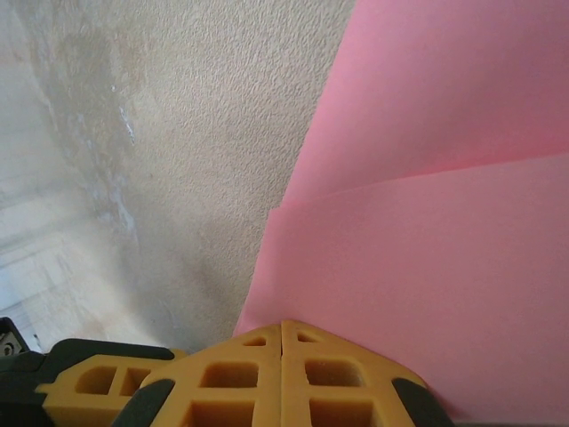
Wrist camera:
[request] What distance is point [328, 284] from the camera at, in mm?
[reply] About 73 mm
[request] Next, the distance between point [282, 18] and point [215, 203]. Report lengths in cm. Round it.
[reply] About 5 cm
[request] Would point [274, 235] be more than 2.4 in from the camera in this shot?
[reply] Yes
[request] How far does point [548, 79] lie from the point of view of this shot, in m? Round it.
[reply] About 0.04 m
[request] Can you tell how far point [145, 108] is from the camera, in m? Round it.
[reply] About 0.10 m
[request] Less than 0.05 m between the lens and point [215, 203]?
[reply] No
